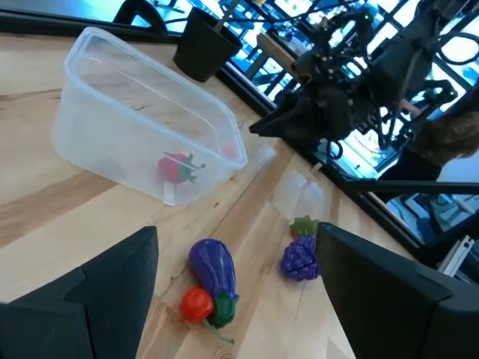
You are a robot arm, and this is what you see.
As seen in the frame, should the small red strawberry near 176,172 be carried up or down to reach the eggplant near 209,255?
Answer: down
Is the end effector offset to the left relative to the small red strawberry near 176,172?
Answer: no
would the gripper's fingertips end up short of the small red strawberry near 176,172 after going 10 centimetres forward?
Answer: yes
